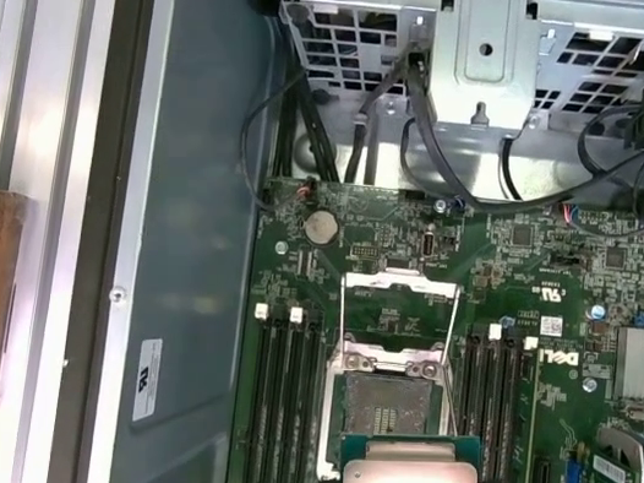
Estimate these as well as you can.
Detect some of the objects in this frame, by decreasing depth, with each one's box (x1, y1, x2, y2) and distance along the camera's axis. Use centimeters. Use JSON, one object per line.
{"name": "black cable", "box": [344, 50, 409, 184], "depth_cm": 31.7}
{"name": "black cable", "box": [500, 137, 523, 201], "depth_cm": 30.6}
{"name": "black cable", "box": [577, 105, 640, 189], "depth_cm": 28.7}
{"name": "black memory slot", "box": [481, 342, 501, 481], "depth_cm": 28.6}
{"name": "black cable", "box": [239, 69, 304, 212], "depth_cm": 26.8}
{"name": "black cable", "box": [406, 67, 643, 215], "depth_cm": 23.0}

